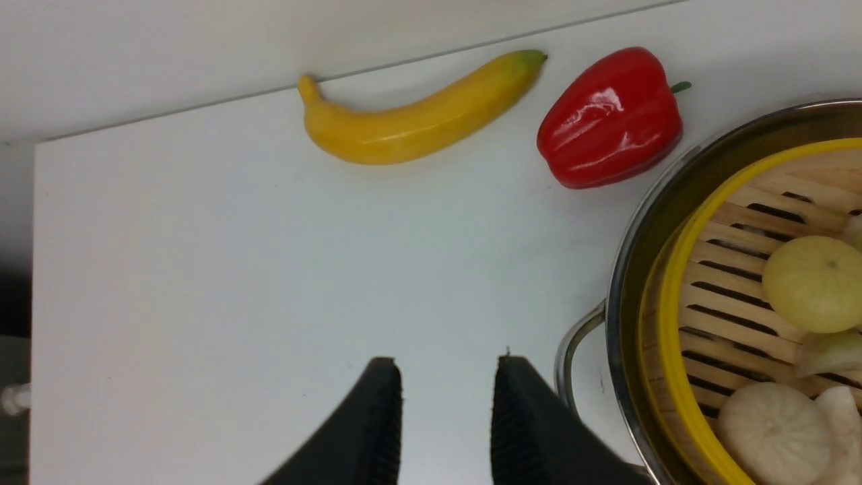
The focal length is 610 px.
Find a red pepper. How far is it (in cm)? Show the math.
Location: (611, 125)
Opposite edges: (568, 87), (659, 160)
Size in the image = √((659 − 568)² + (160 − 87)²) = 117 px
Real size ≈ 7.4 cm
Distance = focal length × real size ÷ size in the image = 610 × 7.4 ÷ 117 = 38.6 cm
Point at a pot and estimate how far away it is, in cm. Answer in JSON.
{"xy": [818, 118], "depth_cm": 34.9}
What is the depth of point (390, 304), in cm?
42.8
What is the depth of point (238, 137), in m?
0.484
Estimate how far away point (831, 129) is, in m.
0.348
